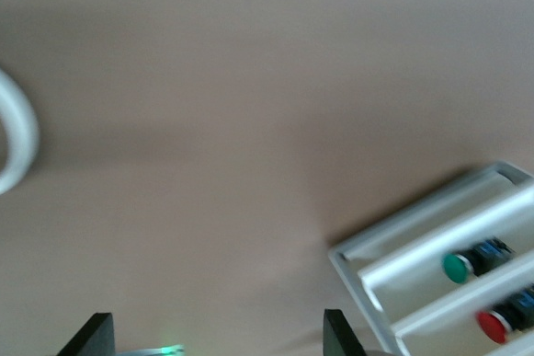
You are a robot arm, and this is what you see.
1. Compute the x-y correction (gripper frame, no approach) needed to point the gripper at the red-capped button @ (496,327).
30.2 cm to the right and 12.3 cm down
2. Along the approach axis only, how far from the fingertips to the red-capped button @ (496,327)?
23.3 cm
